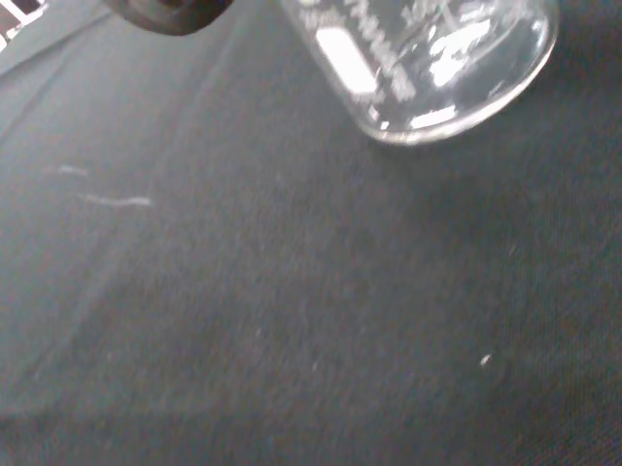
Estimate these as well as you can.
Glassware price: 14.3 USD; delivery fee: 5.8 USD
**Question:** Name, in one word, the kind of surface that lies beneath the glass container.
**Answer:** Cloth

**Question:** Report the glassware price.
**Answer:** The glassware price is 14.3 USD.

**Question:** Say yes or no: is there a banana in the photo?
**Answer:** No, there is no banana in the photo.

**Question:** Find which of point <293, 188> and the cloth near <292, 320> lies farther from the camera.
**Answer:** point <293, 188>

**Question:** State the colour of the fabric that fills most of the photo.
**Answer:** The fabric is black or dark grey.

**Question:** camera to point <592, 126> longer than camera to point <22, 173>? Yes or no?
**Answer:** No.

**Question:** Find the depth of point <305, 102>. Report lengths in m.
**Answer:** 0.228

